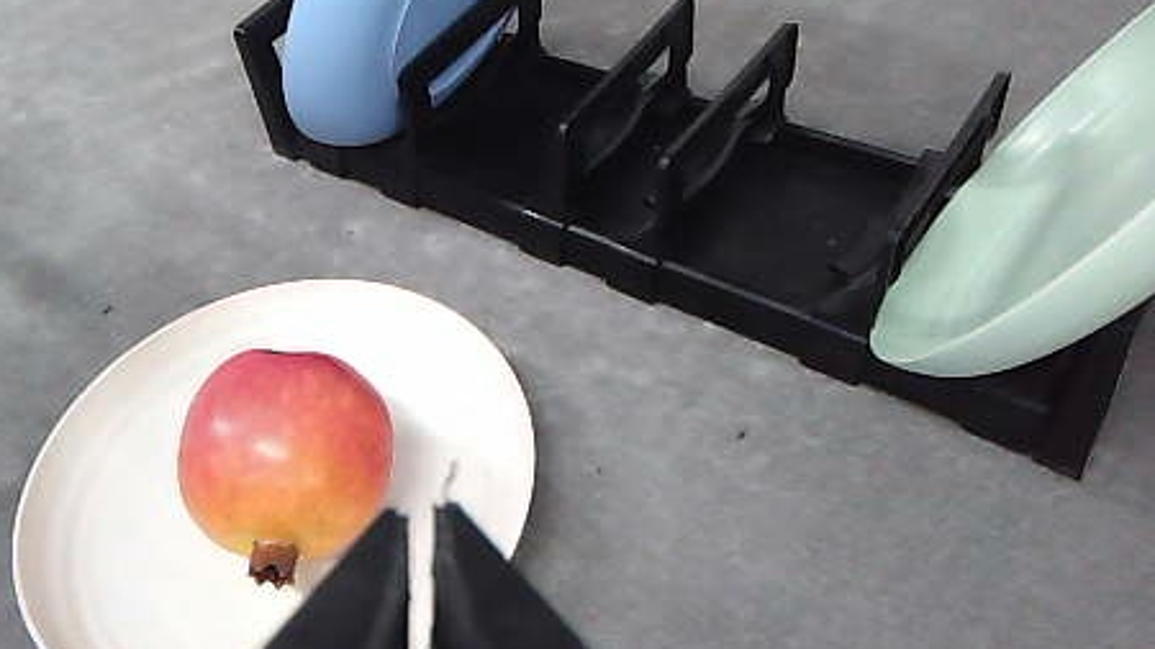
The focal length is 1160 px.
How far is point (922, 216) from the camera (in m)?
0.441
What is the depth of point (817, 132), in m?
0.534
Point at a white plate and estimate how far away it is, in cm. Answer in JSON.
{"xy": [129, 619], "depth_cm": 42.6}
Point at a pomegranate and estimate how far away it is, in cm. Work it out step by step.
Position in the image: (283, 455)
Opposite edges: (211, 536), (356, 373)
Span in the image = sqrt((356 - 211)^2 + (536 - 373)^2) = 218 px
Real span: about 7.6 cm
Distance from the camera = focal length * real span / span in the image = 1160 * 7.6 / 218 = 40.4 cm
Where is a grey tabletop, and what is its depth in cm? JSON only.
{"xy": [39, 93], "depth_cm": 70.5}
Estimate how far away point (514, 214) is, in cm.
52.9
